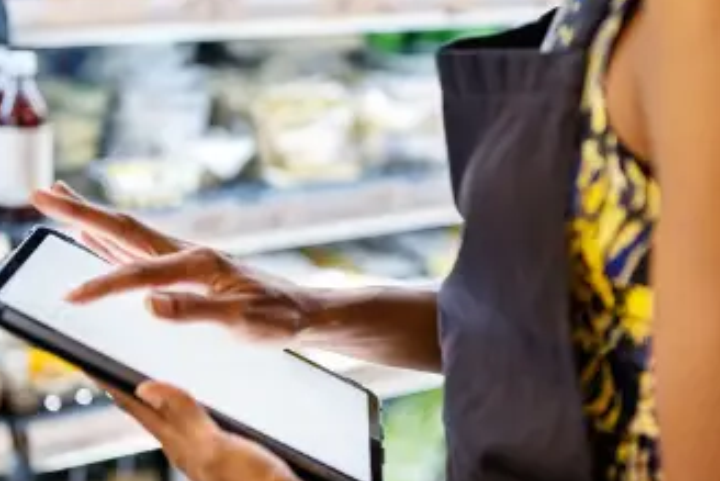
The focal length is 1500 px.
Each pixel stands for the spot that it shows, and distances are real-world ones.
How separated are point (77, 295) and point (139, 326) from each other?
0.12 m

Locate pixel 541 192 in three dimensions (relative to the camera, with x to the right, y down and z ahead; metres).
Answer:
(0.11, -0.03, 0.92)

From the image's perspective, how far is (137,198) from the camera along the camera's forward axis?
87.6 inches

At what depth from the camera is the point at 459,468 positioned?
1064mm

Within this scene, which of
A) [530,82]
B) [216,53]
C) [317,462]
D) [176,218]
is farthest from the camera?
[216,53]

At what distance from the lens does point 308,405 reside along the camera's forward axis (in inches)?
48.4

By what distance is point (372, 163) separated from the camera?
259 cm

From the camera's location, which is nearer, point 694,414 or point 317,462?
point 694,414

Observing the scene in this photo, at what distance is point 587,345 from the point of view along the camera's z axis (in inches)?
37.7

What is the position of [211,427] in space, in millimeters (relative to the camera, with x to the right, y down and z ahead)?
(-99, 125, 1007)

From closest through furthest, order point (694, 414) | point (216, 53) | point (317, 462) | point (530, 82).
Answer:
point (694, 414) → point (530, 82) → point (317, 462) → point (216, 53)

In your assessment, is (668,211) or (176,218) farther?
(176,218)

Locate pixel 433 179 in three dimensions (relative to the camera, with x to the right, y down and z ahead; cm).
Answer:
(12, -10, 246)

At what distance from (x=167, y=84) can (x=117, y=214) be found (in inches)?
42.4

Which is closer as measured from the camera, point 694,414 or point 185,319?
point 694,414

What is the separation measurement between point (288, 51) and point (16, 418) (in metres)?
0.88

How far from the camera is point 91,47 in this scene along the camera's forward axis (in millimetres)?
2482

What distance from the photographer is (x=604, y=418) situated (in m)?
0.97

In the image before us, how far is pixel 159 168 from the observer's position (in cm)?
226

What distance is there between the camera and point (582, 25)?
90 centimetres

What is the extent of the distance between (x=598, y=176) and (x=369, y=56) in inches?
75.3

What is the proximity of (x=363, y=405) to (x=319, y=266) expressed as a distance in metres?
1.38

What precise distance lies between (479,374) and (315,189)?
4.44 ft
